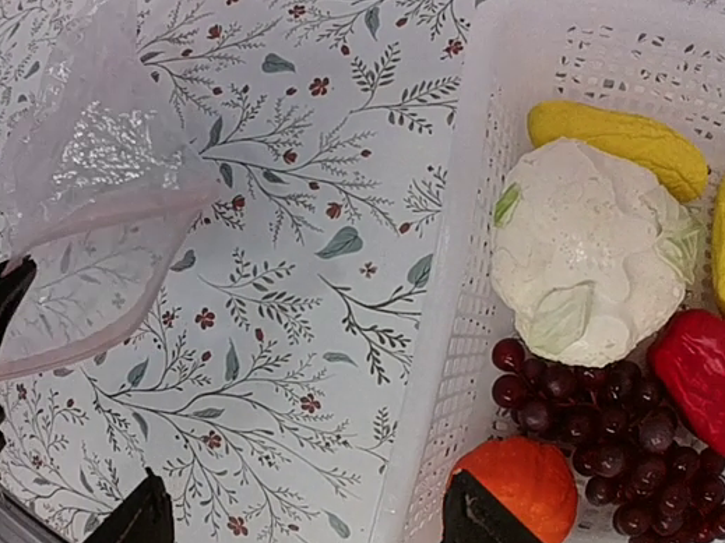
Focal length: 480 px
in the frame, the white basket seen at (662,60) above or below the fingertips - above
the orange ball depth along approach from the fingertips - 77mm
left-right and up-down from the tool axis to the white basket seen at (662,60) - 199mm right and 101mm up
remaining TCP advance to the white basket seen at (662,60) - 158mm
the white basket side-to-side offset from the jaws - 199mm right
